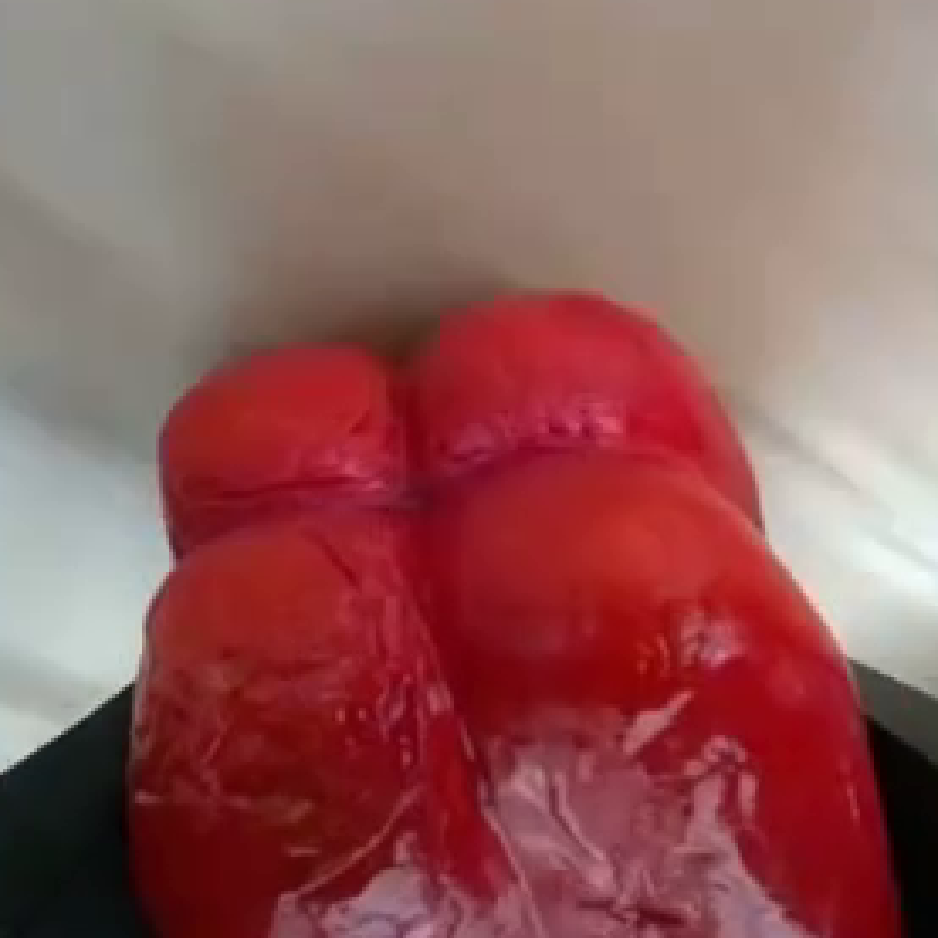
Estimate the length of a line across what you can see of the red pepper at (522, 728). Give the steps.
Actual size ≈ 5.0 cm
Opposite edges: (133, 791), (848, 676)
Apparent size = √((848 - 133)² + (791 - 676)²) = 724 px
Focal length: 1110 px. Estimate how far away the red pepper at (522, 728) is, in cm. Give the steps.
Distance = focal length × actual size / apparent size = 1110 × 5.0 / 724 = 7.7 cm
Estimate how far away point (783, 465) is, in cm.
11.9
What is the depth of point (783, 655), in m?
0.074
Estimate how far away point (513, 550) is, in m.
0.076
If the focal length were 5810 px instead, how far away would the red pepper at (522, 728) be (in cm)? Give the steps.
Distance = focal length × actual size / apparent size = 5810 × 5.0 / 724 = 40.1 cm
